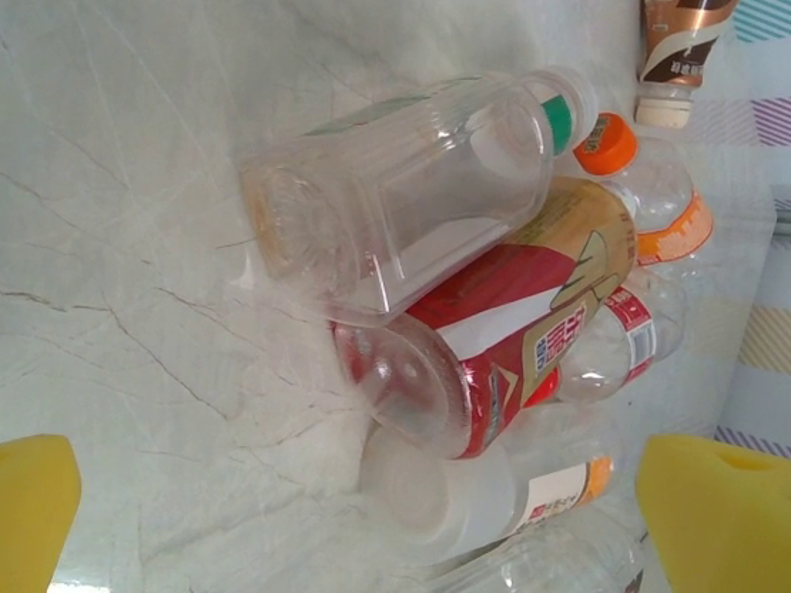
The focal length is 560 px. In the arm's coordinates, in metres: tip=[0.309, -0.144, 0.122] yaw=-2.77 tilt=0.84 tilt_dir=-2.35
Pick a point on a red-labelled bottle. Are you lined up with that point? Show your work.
Red-labelled bottle: at (503, 329)
Going straight down, the gripper lands at: (108, 338)
Gap right in the image ≈ 0.104 m
Gap up in the image ≈ -0.005 m
Image right, in the arm's axes = (cos(yaw), sin(yaw)) = (cos(-2.77), sin(-2.77)) = (-0.932, -0.363)
Image up, in the arm's axes = (-sin(yaw), cos(yaw)) = (0.363, -0.932)
Move = gap right × image right + gap up × image up = 0.104 × (-0.932, -0.363) + (-0.005) × (0.363, -0.932) = (-0.099, -0.033) m
Target = tip + move = (0.309, -0.144) + (-0.099, -0.033) = (0.210, -0.177) m
Distance to move = √((-0.099)² + (-0.033)²) = 0.104 m
Lined up (within 0.02 m)? 0.104 ≥ 0.02, so no
